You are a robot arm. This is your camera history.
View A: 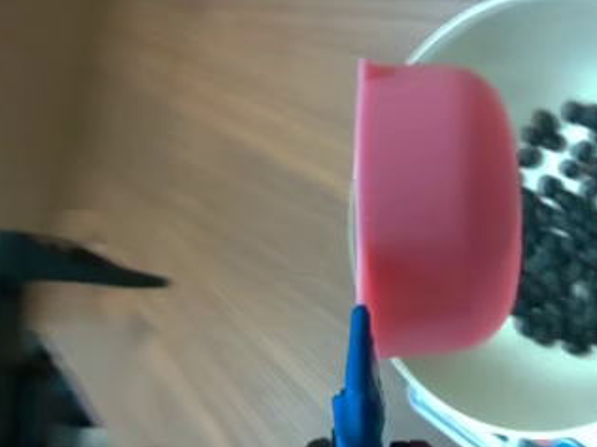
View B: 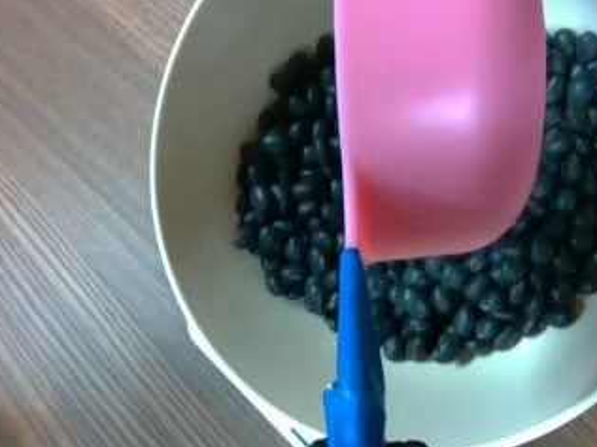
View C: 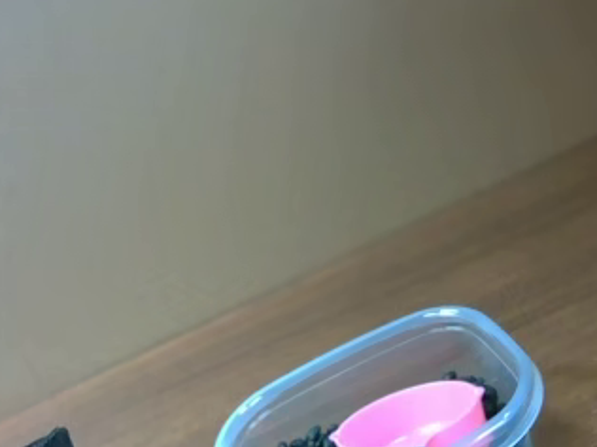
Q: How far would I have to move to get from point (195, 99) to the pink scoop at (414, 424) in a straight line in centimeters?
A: 39.4 centimeters.
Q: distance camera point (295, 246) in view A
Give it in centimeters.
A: 49.4 centimeters.
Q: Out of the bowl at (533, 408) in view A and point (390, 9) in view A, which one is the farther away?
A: Point (390, 9) in view A.
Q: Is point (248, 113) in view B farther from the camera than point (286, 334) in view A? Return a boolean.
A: False
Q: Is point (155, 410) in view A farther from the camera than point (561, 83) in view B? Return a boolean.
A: True
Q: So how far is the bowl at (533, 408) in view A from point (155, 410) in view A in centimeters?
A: 52.2 centimeters.
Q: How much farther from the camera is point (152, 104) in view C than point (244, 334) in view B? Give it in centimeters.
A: 37.0 centimeters.
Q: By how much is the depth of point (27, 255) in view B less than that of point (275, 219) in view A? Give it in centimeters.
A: 10.9 centimeters.
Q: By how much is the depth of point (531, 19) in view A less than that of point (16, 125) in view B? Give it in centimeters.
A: 17.8 centimeters.
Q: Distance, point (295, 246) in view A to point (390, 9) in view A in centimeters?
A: 19.1 centimeters.
